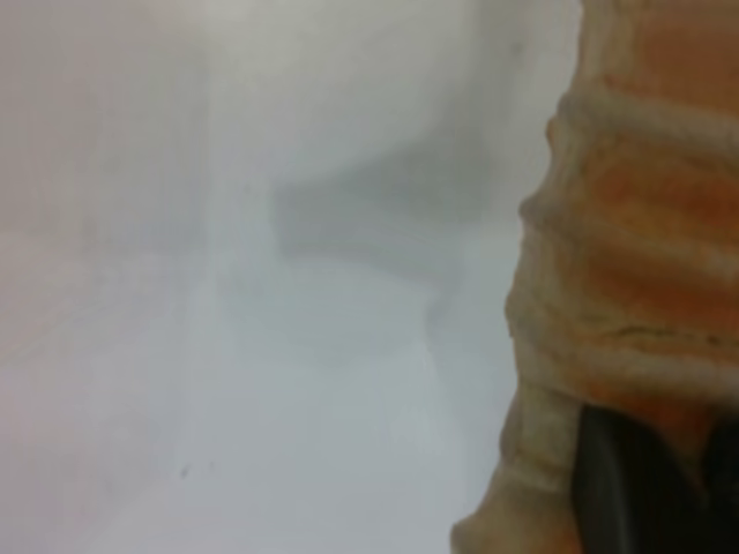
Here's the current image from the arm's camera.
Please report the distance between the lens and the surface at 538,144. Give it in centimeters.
18.9 centimeters.
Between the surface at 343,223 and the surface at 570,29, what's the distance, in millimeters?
76 millimeters.
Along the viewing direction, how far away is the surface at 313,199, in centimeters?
19.2 centimeters.
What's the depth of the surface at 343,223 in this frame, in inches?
7.7 inches.
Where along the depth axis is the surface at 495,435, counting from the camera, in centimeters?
23.4 centimeters.
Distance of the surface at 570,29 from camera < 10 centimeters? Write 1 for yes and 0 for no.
0
